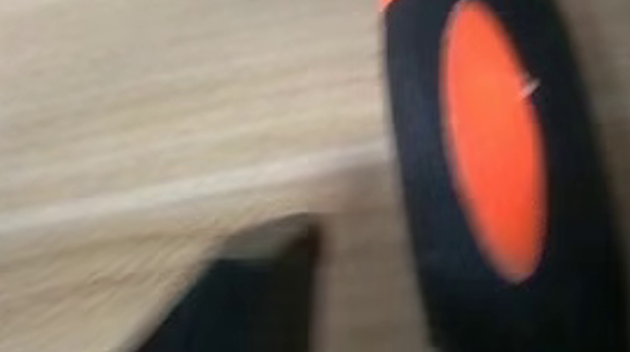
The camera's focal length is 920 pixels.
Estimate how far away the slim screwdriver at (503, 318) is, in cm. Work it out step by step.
Real size ≈ 2.2 cm
Edge pixels: (431, 333), (625, 293)
Size in pixels = √((625 - 431)² + (333 - 293)²) = 198 px
Distance = focal length × real size / size in pixels = 920 × 2.2 / 198 = 10.2 cm
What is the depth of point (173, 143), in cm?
13.1
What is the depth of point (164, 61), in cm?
13.7
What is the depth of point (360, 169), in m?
0.13
